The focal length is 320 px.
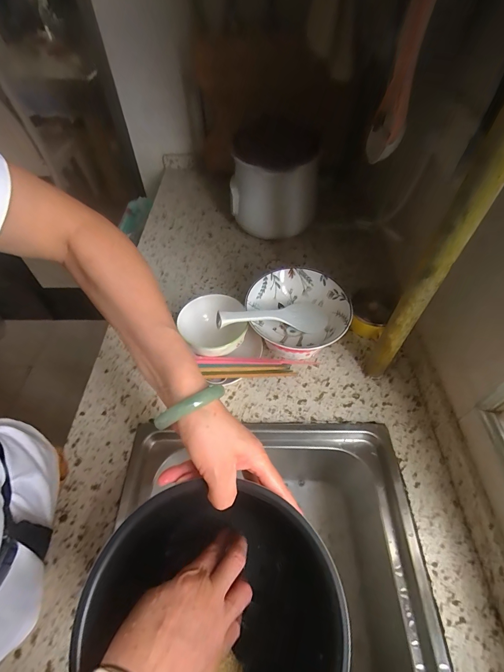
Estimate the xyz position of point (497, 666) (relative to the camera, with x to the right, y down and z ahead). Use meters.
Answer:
(0.267, 0.359, 0.351)

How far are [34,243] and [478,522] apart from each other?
59.2 cm

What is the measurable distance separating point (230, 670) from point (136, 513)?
0.530 feet

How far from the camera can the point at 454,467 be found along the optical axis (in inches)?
18.22

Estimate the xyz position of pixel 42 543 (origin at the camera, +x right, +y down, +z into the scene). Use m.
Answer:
(-0.233, 0.230, 0.358)

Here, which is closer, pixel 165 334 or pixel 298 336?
pixel 165 334

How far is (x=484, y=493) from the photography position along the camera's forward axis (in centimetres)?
41.6

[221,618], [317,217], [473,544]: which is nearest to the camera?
[221,618]

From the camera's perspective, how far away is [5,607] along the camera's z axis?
1.010ft

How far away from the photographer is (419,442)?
50.2 centimetres

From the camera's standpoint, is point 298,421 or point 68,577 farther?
point 298,421

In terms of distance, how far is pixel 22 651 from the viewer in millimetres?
361

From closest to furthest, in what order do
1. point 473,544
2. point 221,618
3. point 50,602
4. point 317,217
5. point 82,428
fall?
point 221,618 < point 50,602 < point 473,544 < point 82,428 < point 317,217

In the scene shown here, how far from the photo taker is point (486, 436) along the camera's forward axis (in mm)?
425

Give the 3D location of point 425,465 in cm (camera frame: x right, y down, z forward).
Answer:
(25.9, 19.4, 48.2)

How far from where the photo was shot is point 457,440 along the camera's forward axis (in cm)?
47.1

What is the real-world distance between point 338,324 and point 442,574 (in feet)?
1.172

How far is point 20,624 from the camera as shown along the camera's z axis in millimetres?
326

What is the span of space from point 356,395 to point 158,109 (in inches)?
38.83

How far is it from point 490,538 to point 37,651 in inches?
21.33

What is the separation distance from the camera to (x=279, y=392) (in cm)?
55.8

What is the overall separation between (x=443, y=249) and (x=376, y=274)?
0.412 m

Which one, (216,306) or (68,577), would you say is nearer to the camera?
(68,577)
